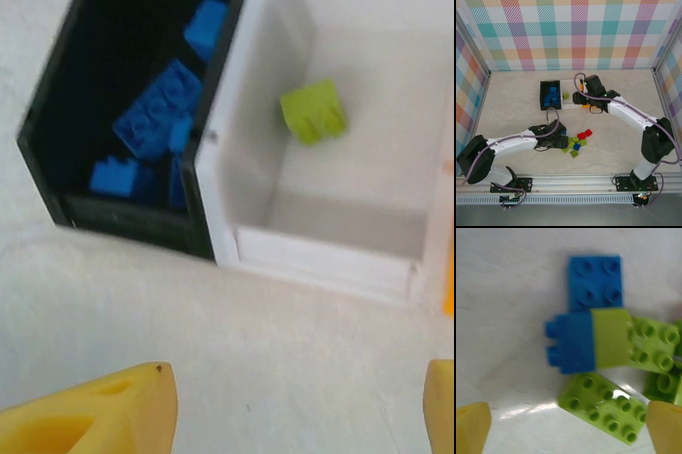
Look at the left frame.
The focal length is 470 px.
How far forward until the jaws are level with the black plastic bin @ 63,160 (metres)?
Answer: Estimated 0.20 m.
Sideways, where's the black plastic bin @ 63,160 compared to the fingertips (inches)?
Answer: Should be 6 in to the left.
